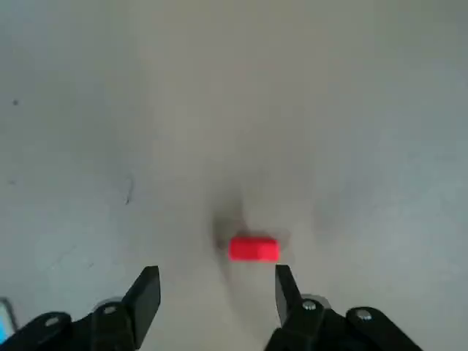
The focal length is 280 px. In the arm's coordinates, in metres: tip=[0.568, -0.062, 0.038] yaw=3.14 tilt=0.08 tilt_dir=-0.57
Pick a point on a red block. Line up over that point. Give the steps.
Red block: at (244, 248)
Where the gripper would land: (226, 254)
Offset right in the image ≈ 0.013 m
Offset up in the image ≈ 0.008 m
Image right, in the arm's axes = (cos(yaw), sin(yaw)) = (cos(3.14), sin(3.14)) = (-1.000, 0.002)
Image up, in the arm's axes = (-sin(yaw), cos(yaw)) = (-0.002, -1.000)
Move = offset right × image right + offset up × image up = 0.013 × (-1.000, 0.002) + 0.008 × (-0.002, -1.000) = (-0.013, -0.008) m
New position = tip + move = (0.568, -0.062) + (-0.013, -0.008) = (0.555, -0.070) m
Length of the move = √((-0.013)² + (-0.008)²) = 0.015 m
Already lined up (within 0.02 m)? 0.015 < 0.02, so yes
